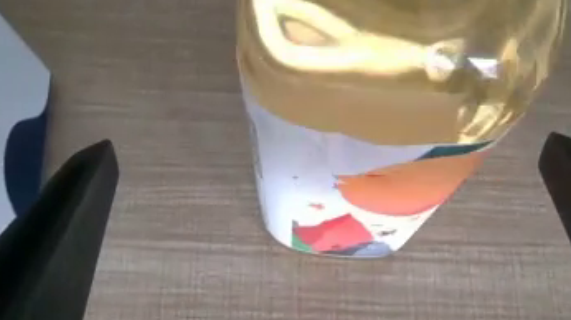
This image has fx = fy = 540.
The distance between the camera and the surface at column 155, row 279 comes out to 21 centimeters.
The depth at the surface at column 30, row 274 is 8 centimeters.
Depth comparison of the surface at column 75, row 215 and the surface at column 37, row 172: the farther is the surface at column 37, row 172.
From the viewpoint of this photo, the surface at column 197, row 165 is 23 centimeters away.
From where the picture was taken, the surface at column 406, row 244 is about 22 centimeters away.
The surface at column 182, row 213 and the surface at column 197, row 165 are 2 centimeters apart.
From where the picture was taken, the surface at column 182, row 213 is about 22 centimeters away.
